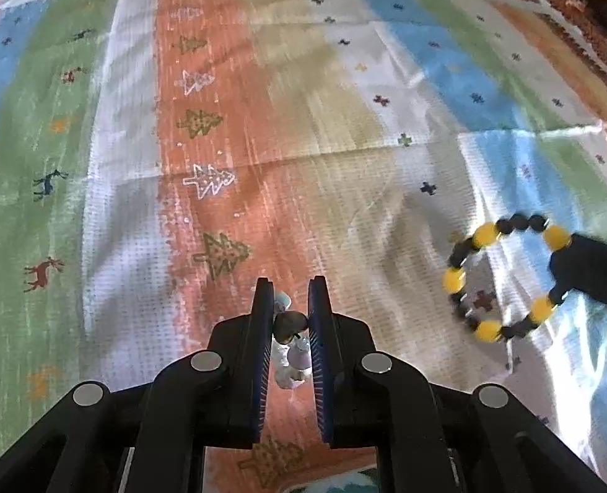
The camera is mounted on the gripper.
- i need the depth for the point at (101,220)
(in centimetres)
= 26.6
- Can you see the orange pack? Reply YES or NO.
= NO
